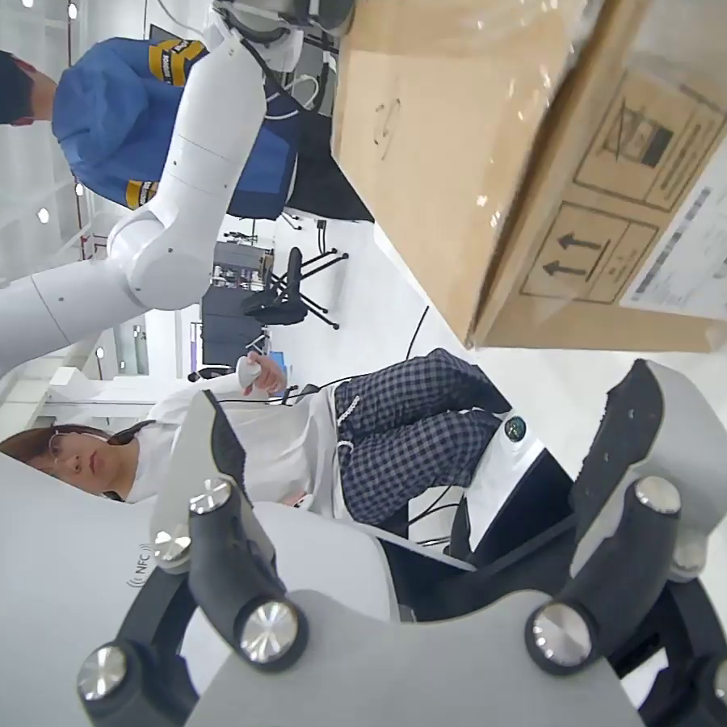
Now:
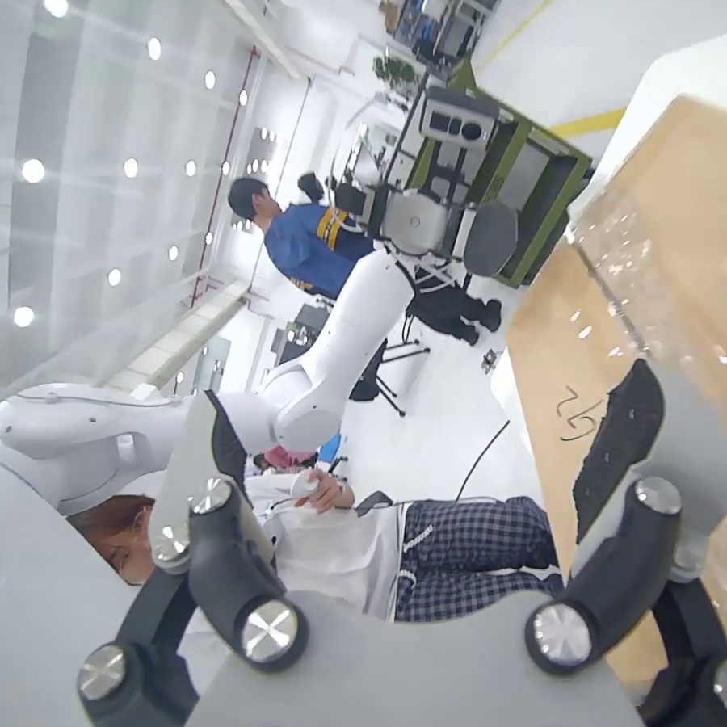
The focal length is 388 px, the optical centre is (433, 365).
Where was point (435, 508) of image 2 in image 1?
[359, 380]
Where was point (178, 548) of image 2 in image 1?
on the gripper
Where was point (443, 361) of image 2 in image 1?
[364, 265]
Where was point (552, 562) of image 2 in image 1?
[475, 401]
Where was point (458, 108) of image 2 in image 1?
out of view
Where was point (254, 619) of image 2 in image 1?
on the gripper
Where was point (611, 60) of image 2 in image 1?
out of view
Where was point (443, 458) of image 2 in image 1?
[381, 355]
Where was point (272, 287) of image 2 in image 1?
hidden
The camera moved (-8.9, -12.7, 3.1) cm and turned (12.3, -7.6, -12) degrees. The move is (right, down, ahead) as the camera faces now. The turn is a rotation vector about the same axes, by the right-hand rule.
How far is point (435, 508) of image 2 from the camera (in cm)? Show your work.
Same point in image 1: (359, 380)
Lens distortion: small
Without the rotation = (359, 380) rotated by (-12.3, 7.6, 12) degrees = (400, 453)
Shift in y = 453 - 508 = -55 px
Pixels from centre = 453 - 365 = 88 px
Depth = (focal length × move down - pixels from centre × move ahead) / shift = (388 × (-12.7) - 88 × 3.1) / (-55) = (-4927.6 - 272.8) / (-55) = -5200.4 / (-55) = 94.6 cm
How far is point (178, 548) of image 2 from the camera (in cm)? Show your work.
Same point in image 1: it moves with the camera, so can't triangulate
Depth by eye ≈ 7.9 cm
